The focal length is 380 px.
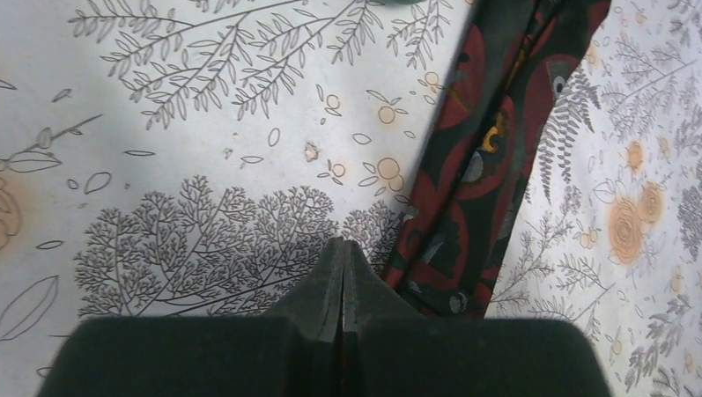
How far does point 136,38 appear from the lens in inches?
4.89

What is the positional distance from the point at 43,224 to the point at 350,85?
0.386 ft

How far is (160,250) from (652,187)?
1.063ft

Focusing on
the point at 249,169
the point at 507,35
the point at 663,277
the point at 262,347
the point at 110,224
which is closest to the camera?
the point at 262,347

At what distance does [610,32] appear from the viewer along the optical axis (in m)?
0.262

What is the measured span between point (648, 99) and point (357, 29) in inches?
9.86

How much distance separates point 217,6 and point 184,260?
3.60 inches

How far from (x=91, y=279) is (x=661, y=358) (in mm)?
352

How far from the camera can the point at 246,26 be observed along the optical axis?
0.142 metres

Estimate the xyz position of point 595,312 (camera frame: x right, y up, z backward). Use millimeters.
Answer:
(154, -71, -235)

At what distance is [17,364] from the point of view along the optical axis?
4.15 inches

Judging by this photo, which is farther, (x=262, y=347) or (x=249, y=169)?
(x=249, y=169)

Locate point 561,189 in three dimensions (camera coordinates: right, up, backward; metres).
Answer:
(0.126, 0.005, -0.226)

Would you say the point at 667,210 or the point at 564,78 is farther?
the point at 667,210

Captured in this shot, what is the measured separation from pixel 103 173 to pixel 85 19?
49mm

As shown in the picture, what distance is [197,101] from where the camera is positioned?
0.132 meters

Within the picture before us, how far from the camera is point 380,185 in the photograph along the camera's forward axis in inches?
6.52

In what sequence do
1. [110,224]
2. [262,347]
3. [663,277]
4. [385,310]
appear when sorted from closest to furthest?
[262,347]
[385,310]
[110,224]
[663,277]

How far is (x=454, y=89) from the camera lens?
0.182 metres

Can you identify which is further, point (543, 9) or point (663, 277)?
point (663, 277)

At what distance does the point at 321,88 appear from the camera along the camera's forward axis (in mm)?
155

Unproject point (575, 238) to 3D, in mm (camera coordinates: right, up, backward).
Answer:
(137, -25, -229)

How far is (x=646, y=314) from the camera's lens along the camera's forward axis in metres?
0.263
